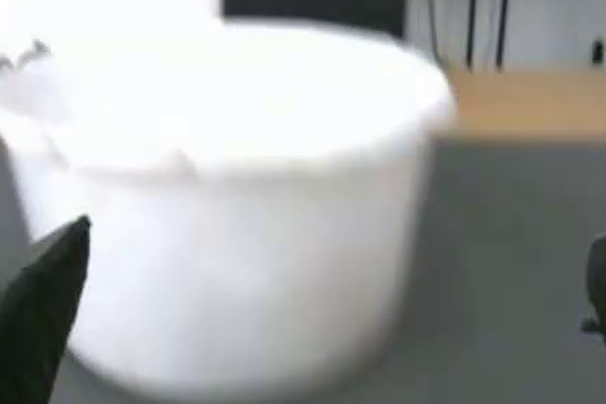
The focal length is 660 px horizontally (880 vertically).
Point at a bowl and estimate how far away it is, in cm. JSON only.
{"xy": [220, 204], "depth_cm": 24.7}
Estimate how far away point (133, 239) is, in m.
0.259
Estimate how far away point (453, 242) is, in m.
0.434
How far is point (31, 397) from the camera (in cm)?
10.8
